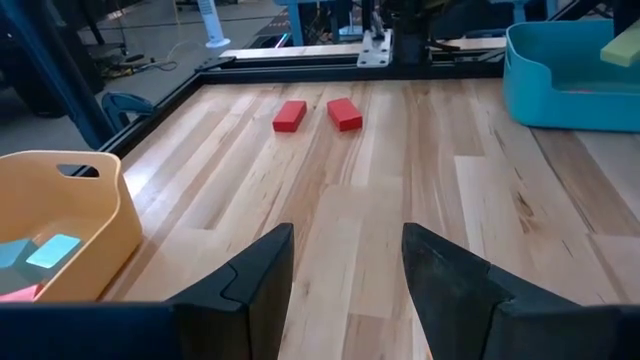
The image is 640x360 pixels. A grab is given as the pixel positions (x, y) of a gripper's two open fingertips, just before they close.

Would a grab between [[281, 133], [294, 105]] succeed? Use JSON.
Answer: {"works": true}

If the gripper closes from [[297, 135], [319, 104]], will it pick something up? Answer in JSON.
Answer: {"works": false, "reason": "misses"}

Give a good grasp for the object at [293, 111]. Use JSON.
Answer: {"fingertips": [[270, 117], [313, 118]]}

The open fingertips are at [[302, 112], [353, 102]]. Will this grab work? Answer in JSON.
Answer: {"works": false, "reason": "slips"}

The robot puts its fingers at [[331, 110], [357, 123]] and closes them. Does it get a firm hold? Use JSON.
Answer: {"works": false, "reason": "too_narrow"}

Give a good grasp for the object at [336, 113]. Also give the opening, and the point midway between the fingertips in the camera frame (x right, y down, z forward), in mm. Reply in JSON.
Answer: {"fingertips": [[316, 121], [367, 107]], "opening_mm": 73, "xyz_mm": [27, -92, 434]}

